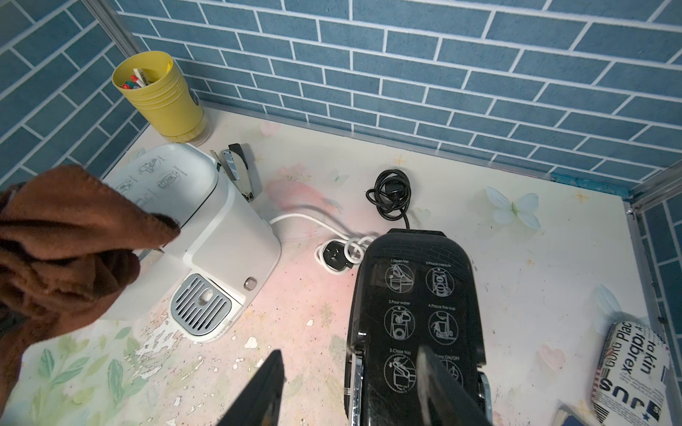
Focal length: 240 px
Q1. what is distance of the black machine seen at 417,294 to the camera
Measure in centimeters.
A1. Approximately 19.0 cm.

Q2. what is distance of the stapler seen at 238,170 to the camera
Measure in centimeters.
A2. Approximately 53.0 cm.

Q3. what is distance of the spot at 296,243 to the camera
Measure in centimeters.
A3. Approximately 47.8 cm.

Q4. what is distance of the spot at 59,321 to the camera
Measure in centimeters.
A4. Approximately 16.3 cm.

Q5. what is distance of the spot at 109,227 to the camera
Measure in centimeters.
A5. Approximately 16.0 cm.

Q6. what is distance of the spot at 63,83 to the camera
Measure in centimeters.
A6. Approximately 50.0 cm.

